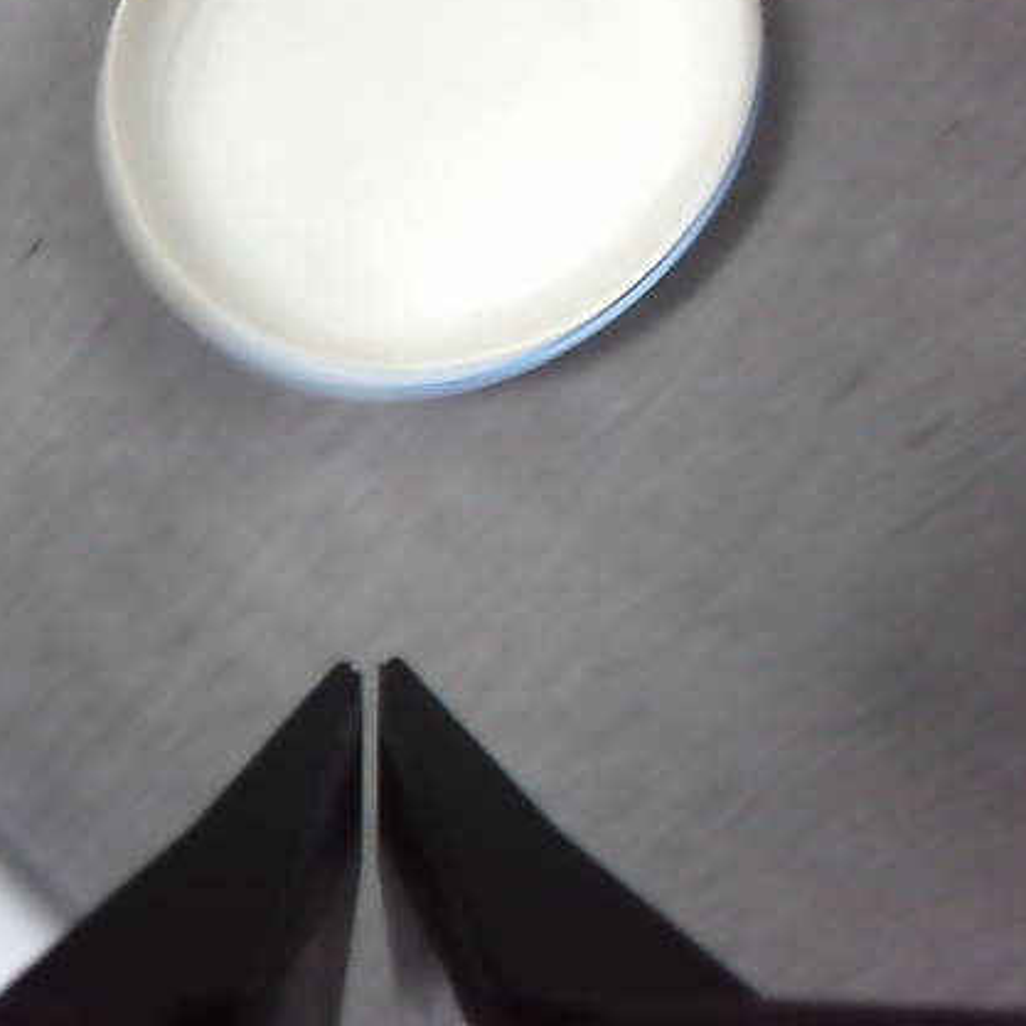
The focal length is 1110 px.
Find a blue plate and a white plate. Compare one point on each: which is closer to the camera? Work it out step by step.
Blue plate: at (417, 375), depth ≈ 33.0 cm
White plate: at (434, 92), depth ≈ 37.0 cm
Comparison: 33.0 < 37.0
Closer to the camera: blue plate
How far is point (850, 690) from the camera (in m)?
0.30
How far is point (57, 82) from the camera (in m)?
0.42
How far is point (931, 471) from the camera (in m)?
0.31
